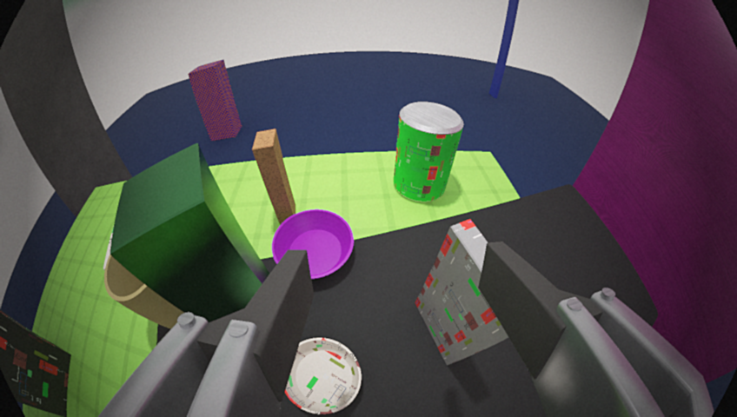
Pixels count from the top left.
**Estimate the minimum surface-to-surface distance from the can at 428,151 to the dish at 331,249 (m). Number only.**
0.09

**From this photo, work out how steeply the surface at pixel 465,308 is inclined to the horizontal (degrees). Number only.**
90

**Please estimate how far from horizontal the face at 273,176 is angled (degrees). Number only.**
90

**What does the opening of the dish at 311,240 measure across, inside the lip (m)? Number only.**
0.08

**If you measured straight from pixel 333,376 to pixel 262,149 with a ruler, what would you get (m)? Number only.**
0.21

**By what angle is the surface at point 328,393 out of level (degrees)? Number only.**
0

